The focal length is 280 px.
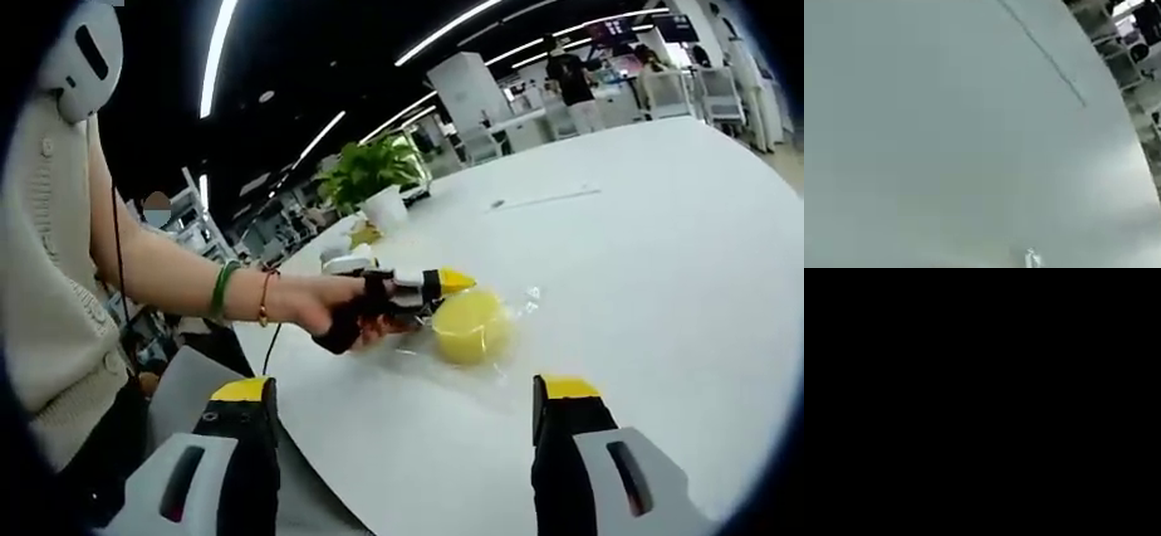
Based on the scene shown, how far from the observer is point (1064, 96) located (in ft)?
1.059

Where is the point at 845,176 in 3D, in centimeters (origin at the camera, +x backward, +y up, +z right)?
(-8.8, -1.3, -4.7)

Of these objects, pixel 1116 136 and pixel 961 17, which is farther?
pixel 1116 136

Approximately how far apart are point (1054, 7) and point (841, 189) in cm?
66.5

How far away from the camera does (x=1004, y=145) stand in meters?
0.172

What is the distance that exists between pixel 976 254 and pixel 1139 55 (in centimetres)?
312.8

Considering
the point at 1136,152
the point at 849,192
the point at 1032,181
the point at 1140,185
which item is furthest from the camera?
the point at 1136,152

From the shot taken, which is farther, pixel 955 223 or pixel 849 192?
pixel 955 223

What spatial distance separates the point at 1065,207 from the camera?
0.195 m

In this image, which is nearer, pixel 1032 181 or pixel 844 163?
pixel 844 163

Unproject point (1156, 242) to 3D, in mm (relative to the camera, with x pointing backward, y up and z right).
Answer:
(-389, -186, 289)

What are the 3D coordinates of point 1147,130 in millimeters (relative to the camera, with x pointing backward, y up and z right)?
(-4092, 97, 2686)

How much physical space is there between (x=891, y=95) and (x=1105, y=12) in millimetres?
2561

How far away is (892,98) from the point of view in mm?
120

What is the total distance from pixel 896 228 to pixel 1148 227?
0.433 metres

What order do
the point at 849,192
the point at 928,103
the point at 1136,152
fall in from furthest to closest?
the point at 1136,152
the point at 928,103
the point at 849,192

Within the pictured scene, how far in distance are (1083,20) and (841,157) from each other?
8.484 feet

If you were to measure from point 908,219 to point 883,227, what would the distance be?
12 millimetres

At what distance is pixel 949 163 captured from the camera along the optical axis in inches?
5.10

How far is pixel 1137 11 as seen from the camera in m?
2.911

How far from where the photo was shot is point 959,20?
202 millimetres

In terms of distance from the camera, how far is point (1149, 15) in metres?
2.889

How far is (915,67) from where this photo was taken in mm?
141
